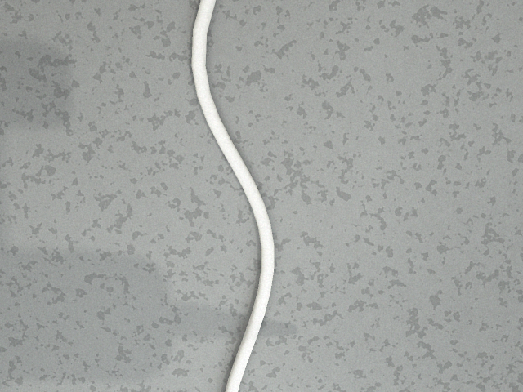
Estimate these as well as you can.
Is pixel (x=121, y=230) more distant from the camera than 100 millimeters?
Yes.

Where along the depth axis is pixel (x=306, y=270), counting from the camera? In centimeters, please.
Roughly 21.5 centimeters.

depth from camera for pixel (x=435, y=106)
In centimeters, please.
Roughly 20.0 centimeters.

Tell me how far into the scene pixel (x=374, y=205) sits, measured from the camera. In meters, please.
Roughly 0.208 meters.

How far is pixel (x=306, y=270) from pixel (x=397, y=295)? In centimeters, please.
Roughly 4.5 centimeters.

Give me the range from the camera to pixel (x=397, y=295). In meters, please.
Roughly 0.212 meters.

